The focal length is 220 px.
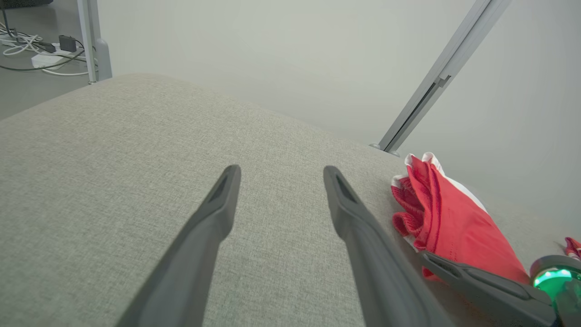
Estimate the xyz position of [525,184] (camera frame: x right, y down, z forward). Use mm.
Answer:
(785, 95, 709)

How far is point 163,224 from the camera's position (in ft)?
0.61

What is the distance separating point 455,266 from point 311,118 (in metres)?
0.60

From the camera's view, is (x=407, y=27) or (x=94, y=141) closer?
(x=94, y=141)

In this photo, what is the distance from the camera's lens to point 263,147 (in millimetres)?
304

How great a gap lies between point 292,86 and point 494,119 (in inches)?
23.45

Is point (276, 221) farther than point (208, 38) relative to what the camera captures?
No

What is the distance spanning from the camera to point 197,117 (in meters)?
0.32

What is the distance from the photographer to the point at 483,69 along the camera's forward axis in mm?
563

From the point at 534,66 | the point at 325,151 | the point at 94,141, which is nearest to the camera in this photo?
the point at 94,141

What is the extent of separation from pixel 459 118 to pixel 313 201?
63.6 centimetres

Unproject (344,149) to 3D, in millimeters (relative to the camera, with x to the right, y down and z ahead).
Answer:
(91, -12, 375)

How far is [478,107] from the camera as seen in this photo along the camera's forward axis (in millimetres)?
617

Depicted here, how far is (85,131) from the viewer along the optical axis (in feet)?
0.79

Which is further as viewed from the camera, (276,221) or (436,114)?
(436,114)

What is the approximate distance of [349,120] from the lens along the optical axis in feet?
2.33

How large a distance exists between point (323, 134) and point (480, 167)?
0.65 meters

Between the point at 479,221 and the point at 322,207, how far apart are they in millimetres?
165

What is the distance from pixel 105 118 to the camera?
0.871ft

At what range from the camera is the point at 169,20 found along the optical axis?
64.6 centimetres

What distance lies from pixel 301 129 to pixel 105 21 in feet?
2.59

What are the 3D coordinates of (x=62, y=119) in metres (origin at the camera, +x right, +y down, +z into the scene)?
(-0.266, -0.043, 0.247)

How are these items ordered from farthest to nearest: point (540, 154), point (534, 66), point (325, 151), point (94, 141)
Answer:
point (540, 154)
point (534, 66)
point (325, 151)
point (94, 141)
